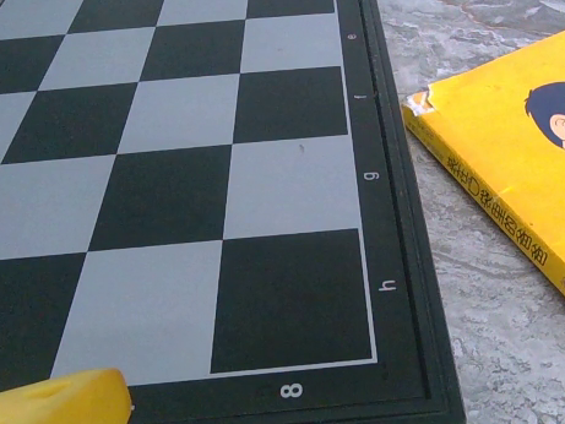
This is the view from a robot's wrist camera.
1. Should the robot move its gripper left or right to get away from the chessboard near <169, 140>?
Right.
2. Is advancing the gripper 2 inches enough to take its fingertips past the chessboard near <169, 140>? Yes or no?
No.
